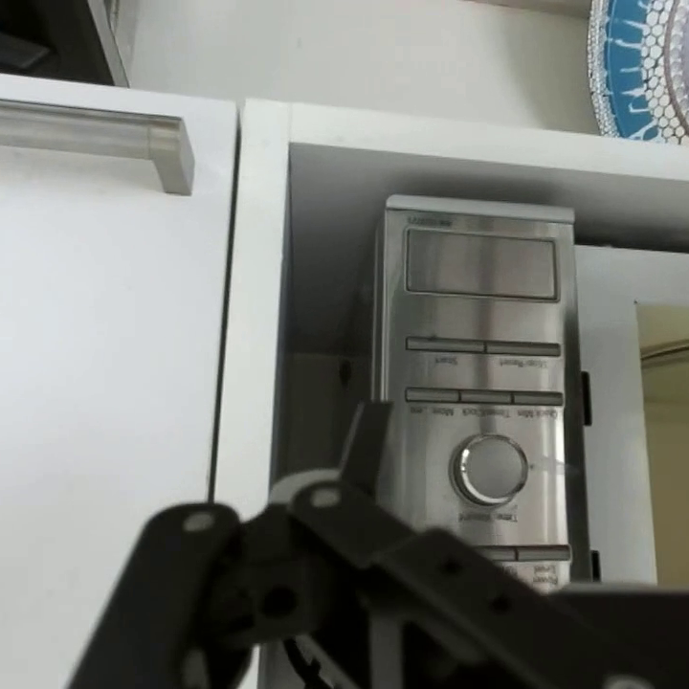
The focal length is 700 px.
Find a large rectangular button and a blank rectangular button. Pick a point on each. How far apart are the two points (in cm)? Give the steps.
Large rectangular button: pixel (499, 347), depth ≈ 29.6 cm
Blank rectangular button: pixel (417, 393), depth ≈ 28.4 cm
Difference in the image plane ≈ 3.9 cm
Depth difference = 29.6 − 28.4 = 1.2 cm
Distance = √(difference in the image plane² + depth difference²) = √(3.9² + 1.2²) = 4.1 cm
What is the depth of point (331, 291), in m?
0.47
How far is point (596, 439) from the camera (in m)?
0.33
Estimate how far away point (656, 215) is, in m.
0.36
